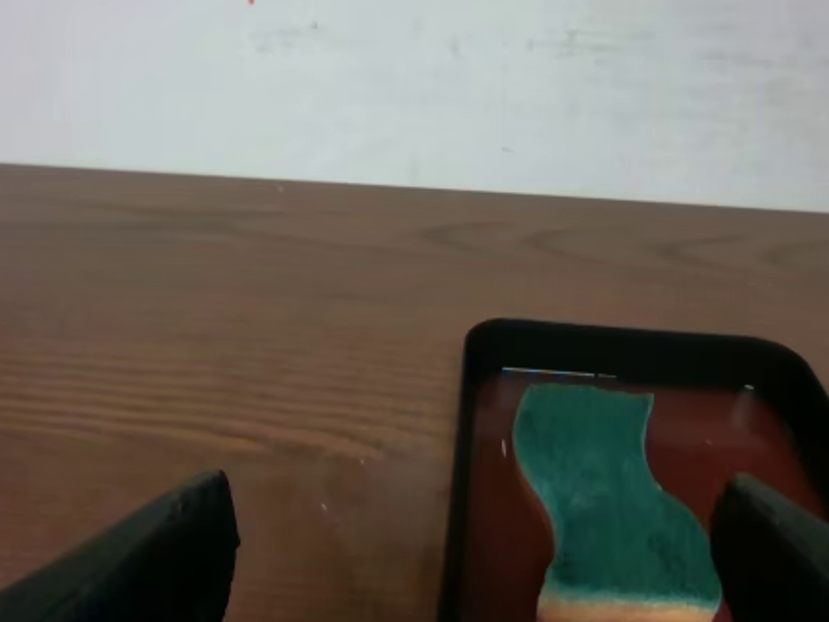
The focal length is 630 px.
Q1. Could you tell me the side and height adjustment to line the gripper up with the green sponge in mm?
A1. 61 to the right, 136 down

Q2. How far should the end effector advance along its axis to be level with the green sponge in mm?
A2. 95

